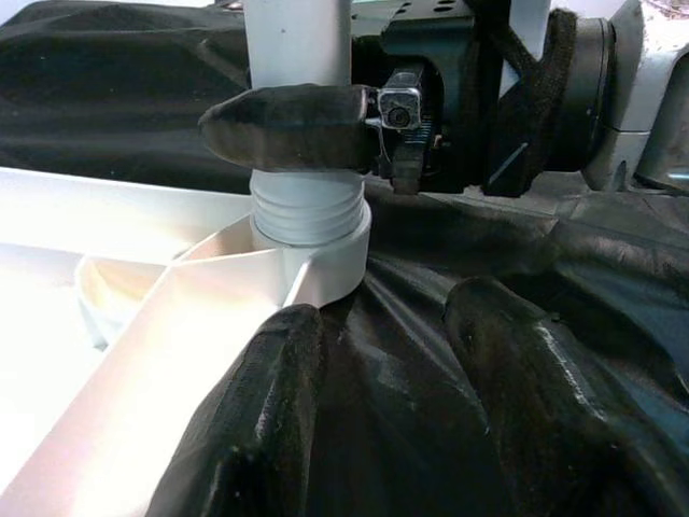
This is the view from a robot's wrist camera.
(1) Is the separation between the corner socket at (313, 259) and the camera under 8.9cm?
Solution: no
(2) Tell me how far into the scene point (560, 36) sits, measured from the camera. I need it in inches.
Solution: roughly 4.4in
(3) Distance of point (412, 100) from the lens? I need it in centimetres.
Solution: roughly 10.8cm
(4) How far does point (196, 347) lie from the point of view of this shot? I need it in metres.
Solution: roughly 0.156m
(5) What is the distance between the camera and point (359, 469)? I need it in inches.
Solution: roughly 5.3in
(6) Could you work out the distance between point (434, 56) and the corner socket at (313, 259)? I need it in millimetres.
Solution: roughly 81mm
